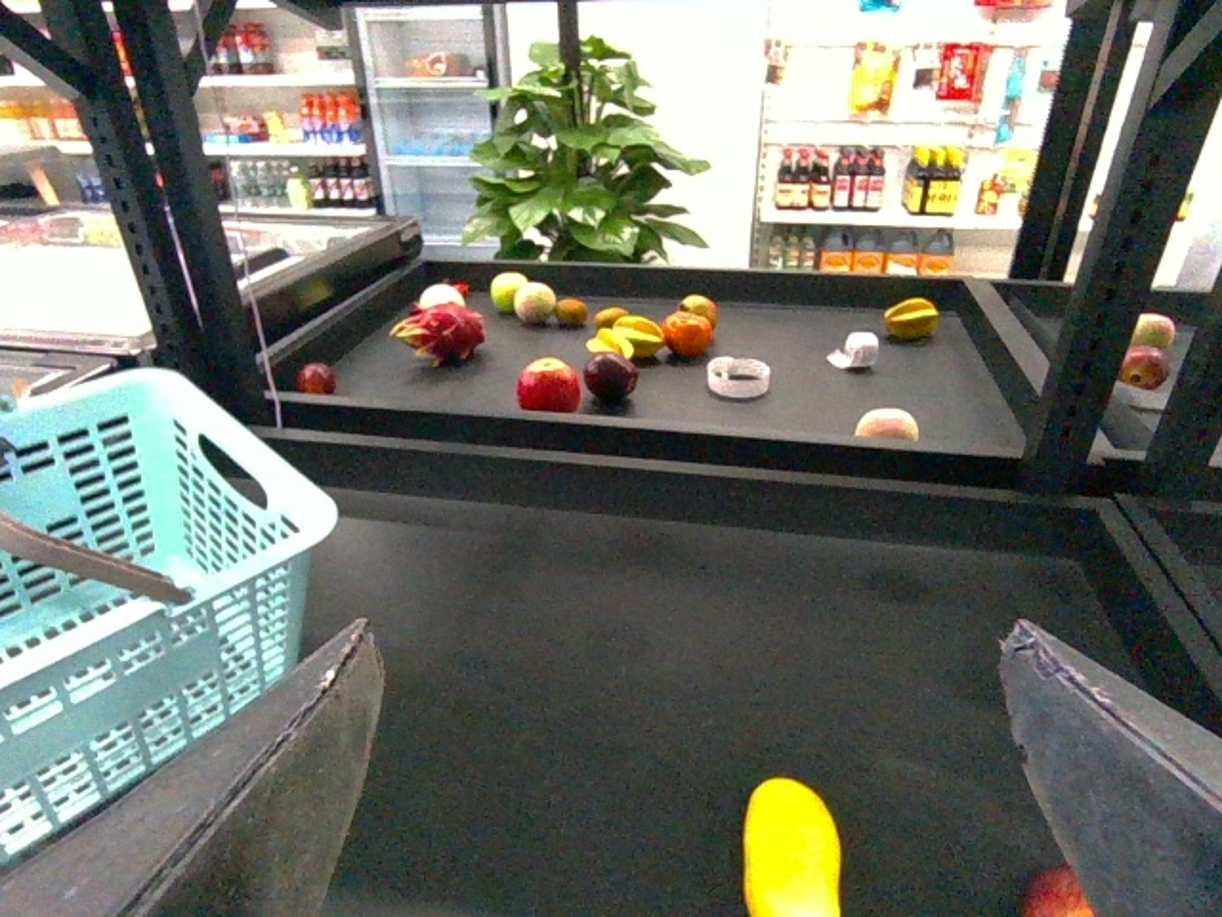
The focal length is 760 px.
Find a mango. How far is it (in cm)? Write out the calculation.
Position in the image: (791, 853)
Opposite edges: (743, 847), (841, 847)
Span in pixels = 841 - 743 = 98 px
True span ≈ 6.5 cm
Distance from the camera = focal length * true span / span in pixels = 760 * 6.5 / 98 = 50.4 cm
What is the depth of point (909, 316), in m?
1.30
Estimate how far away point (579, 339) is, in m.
1.36
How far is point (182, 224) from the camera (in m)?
0.90
